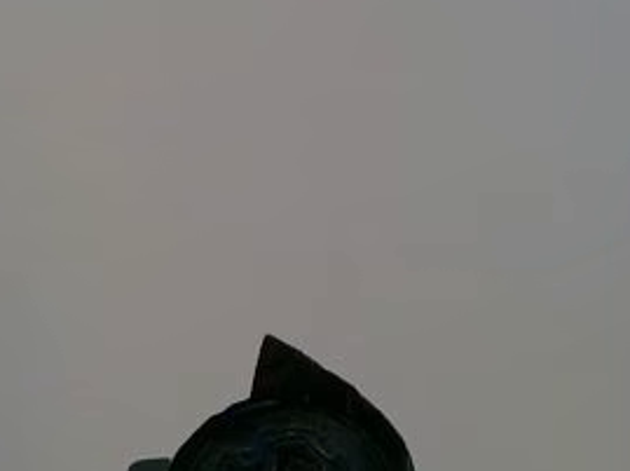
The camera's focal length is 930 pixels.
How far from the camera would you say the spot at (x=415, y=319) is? 0.457 m
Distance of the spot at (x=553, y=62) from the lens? 0.433 m
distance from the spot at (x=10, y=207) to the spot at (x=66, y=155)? 0.043 m
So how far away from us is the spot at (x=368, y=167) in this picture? 0.451 m
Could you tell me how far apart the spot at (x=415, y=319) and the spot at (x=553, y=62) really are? 0.139 m
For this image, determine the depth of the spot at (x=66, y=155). 0.472 m
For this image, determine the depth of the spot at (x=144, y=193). 0.469 m
